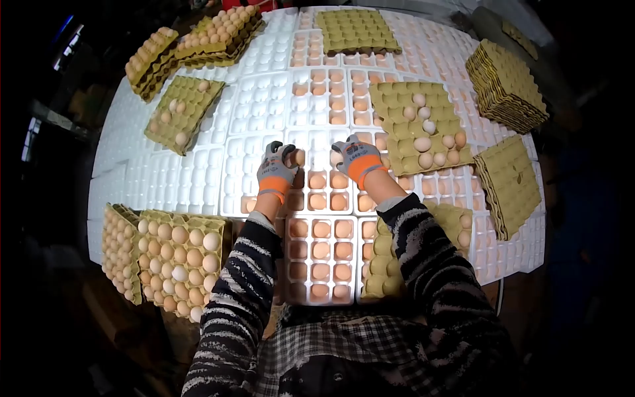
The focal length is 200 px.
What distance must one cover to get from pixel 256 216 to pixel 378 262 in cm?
31.0

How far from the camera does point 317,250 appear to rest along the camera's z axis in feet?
1.769

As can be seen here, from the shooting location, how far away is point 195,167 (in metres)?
0.541

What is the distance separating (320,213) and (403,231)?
22.5cm

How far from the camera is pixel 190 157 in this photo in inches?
21.25

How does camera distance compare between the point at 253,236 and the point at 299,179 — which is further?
the point at 299,179

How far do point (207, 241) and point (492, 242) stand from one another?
84.0 centimetres

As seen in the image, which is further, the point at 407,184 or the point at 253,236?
the point at 407,184

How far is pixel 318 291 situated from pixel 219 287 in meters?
0.304

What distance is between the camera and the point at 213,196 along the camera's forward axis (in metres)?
0.531

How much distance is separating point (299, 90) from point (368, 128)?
263 millimetres

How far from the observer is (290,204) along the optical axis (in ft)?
1.756

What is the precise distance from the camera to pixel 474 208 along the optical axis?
525 mm

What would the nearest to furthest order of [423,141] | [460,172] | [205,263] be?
[205,263], [423,141], [460,172]

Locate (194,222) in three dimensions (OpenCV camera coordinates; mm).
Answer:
(-310, 62, 400)

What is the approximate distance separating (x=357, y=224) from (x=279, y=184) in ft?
0.722

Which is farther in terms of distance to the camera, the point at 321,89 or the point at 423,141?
the point at 321,89

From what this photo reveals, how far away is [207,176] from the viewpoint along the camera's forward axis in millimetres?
539

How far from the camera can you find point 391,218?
370mm

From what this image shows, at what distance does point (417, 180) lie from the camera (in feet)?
1.736

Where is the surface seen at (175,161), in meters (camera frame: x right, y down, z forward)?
(-0.512, -0.115, 0.543)

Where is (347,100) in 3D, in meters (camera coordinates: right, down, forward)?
(0.063, -0.289, 0.567)

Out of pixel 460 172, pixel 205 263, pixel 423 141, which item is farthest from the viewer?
pixel 460 172
